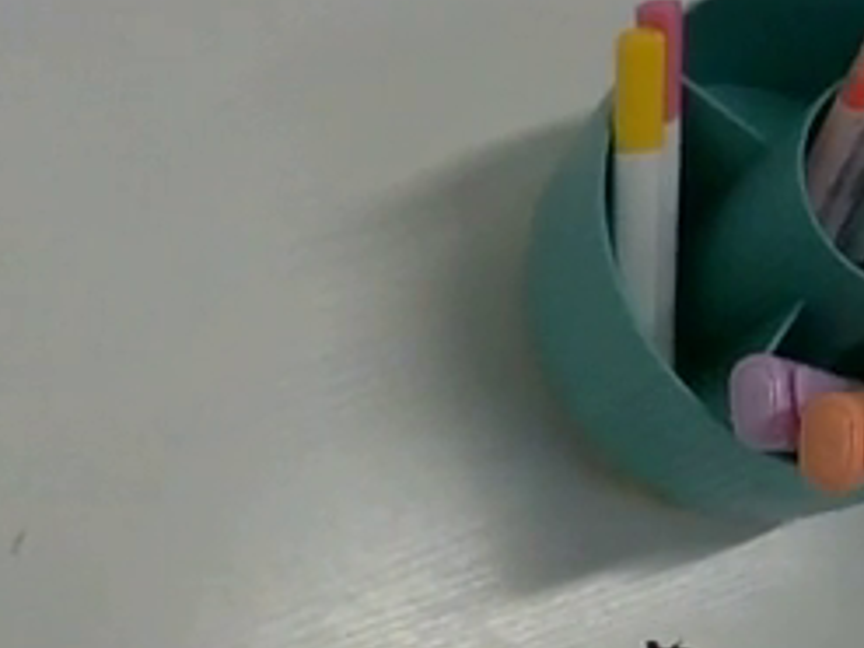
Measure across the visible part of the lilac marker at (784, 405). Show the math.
Actual size ≈ 2.1 cm
Opposite edges: (771, 450), (797, 367)
Size in pixels = sqrt((797 - 771)^2 + (450 - 367)^2) = 87 px
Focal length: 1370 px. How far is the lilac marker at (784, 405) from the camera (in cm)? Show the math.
Distance = focal length * actual size / size in pixels = 1370 * 2.1 / 87 = 33.1 cm
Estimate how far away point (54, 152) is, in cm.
44.0
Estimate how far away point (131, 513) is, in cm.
42.3
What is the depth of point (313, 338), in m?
0.440
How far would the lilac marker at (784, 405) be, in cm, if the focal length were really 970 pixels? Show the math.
Distance = focal length * actual size / size in pixels = 970 * 2.1 / 87 = 23.4 cm
